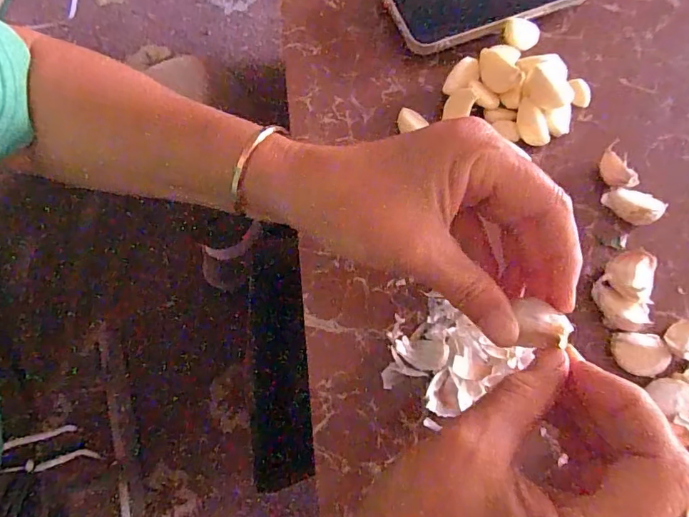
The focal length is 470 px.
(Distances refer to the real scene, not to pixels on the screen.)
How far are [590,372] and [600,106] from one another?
224 mm

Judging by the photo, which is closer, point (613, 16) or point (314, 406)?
point (314, 406)

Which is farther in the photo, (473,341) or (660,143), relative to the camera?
(660,143)

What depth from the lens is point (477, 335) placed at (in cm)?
27.8

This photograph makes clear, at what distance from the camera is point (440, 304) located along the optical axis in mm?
292

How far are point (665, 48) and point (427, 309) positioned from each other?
10.48 inches

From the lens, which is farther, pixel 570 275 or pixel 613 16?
pixel 613 16

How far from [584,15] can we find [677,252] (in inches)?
7.47

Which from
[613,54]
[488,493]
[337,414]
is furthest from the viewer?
[613,54]

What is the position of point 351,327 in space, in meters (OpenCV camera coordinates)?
(0.004, 0.042, 0.290)

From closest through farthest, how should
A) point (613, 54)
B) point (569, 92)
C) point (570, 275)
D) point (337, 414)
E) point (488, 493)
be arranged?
1. point (488, 493)
2. point (570, 275)
3. point (337, 414)
4. point (569, 92)
5. point (613, 54)

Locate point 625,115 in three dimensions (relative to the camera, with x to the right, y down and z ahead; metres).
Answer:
(0.196, -0.100, 0.329)

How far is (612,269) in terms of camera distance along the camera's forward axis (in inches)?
11.23

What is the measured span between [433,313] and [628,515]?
0.15 m

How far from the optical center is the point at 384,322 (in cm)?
28.9

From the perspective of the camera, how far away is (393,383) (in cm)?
27.9

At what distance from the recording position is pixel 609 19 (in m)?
0.35

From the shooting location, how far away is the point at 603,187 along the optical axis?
31.4 centimetres

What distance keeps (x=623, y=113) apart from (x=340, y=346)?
25.5 cm

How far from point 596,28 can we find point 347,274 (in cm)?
26.4

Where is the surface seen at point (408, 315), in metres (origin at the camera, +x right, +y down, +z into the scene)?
(0.040, 0.036, 0.292)

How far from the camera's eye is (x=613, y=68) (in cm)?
34.1

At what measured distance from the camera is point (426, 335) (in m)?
0.29
